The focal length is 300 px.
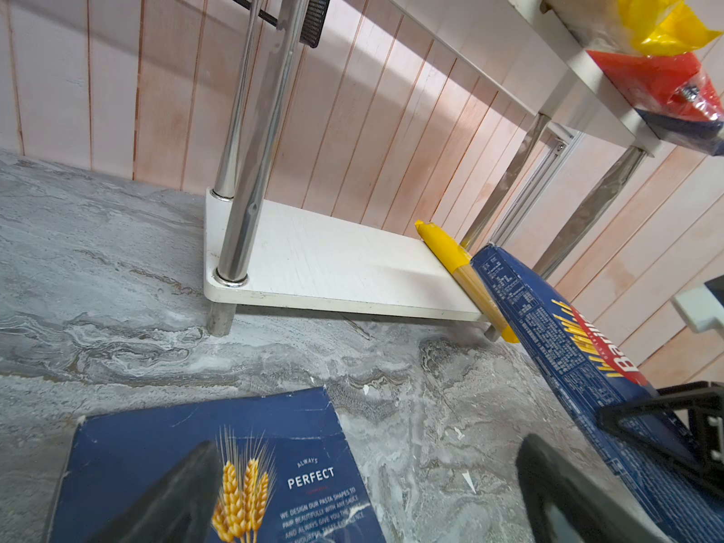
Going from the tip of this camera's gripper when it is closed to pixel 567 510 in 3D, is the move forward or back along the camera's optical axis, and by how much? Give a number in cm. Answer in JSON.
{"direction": "back", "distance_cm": 2.4}

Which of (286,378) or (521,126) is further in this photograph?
(521,126)

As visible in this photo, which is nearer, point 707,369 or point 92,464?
point 92,464

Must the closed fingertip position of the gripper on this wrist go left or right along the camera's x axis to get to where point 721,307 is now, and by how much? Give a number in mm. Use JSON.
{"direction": "right", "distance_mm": 264}

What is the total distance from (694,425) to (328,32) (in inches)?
23.39

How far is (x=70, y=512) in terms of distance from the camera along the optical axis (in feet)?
0.399

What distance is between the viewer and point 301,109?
0.514 meters

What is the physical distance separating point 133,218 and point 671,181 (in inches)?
38.59

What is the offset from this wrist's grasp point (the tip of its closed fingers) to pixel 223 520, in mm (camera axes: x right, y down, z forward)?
(-66, 54, 44)

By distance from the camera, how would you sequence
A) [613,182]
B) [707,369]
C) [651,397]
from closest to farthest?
[651,397] → [613,182] → [707,369]

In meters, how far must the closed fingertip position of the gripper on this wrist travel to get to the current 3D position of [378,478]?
0.196

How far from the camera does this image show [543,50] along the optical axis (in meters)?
0.259

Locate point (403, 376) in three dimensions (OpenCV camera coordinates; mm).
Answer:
(50, 119, 362)

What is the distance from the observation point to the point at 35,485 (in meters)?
0.172

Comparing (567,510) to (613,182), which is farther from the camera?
(613,182)

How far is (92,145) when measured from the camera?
434mm

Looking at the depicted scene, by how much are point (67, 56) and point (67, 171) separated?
0.418ft

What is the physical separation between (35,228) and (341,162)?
0.430 m

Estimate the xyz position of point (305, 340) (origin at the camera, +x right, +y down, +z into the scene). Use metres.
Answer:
(-0.063, 0.073, 0.341)

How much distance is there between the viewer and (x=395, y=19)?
1.633 feet

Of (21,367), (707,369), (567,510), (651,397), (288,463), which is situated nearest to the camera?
(567,510)

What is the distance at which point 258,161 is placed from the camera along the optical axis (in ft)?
0.732

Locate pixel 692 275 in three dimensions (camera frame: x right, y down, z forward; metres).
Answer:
(0.663, 0.008, 0.591)

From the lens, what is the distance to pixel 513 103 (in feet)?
2.217

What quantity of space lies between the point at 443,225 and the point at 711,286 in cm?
58.6

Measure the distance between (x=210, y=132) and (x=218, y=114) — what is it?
0.095 feet

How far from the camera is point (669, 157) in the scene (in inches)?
25.20
